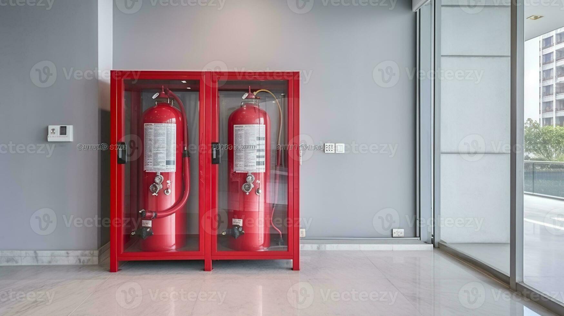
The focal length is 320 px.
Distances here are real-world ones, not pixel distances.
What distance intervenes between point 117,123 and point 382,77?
2728 millimetres

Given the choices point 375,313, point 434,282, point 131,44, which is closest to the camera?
point 375,313

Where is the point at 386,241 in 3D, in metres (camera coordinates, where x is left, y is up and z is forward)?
(-1.14, -0.91, 3.50)

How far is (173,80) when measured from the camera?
2848mm

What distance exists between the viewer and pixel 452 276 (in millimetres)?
2729

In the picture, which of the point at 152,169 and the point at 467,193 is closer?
the point at 152,169

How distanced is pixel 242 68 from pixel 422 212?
2536 mm

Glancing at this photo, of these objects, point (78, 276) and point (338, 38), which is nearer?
point (78, 276)

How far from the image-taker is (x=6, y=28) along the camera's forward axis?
2.99 metres

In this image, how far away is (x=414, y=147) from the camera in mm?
3566

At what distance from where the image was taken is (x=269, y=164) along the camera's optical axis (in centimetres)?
289

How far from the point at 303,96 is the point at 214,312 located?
2.31 meters

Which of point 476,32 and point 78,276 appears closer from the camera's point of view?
point 78,276

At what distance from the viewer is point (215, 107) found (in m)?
2.84

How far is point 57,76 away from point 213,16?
164 cm

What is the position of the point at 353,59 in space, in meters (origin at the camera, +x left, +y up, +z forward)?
(-0.79, 1.09, 3.54)

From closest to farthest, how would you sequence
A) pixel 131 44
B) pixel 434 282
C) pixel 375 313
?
pixel 375 313 → pixel 434 282 → pixel 131 44

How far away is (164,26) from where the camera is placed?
3455mm

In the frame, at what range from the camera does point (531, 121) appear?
8.34 ft

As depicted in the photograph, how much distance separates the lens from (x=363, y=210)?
139 inches

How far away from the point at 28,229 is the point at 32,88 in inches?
51.9

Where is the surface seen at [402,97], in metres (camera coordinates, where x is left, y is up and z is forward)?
(-1.34, 0.68, 3.56)

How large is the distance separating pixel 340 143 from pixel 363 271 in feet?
4.43
